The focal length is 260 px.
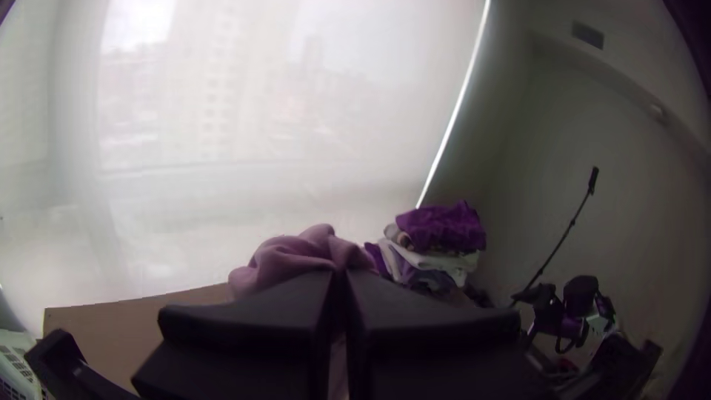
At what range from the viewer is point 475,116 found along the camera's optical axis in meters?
1.13

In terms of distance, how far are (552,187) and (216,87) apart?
185.5cm

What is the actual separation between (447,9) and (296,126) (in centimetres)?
72.5

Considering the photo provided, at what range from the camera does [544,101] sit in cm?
120.4

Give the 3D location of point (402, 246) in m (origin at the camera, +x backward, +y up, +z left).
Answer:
(-0.671, -0.112, -0.175)

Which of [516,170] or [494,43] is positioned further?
[516,170]

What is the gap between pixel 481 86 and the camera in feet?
3.38

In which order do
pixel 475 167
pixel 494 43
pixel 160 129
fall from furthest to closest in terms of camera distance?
1. pixel 475 167
2. pixel 494 43
3. pixel 160 129

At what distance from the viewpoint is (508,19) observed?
2.859 feet

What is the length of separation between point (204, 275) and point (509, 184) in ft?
6.21

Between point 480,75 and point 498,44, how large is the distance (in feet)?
0.84

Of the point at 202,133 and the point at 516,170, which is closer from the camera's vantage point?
the point at 202,133

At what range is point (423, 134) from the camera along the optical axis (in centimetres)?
94.7

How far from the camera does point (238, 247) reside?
0.73 meters

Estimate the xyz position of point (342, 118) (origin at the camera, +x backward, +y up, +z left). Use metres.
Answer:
(-0.708, 0.248, -0.014)

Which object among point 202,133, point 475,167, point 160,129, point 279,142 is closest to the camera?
point 160,129

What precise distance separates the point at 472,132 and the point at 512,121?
631 mm

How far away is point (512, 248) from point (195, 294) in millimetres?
1918

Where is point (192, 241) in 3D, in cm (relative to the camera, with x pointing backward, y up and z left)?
(-62.2, -10.2, 40.3)

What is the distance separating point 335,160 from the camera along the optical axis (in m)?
0.77

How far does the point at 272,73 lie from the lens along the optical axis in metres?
0.52

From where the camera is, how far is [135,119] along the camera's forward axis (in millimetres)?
386

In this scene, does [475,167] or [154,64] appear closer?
[154,64]
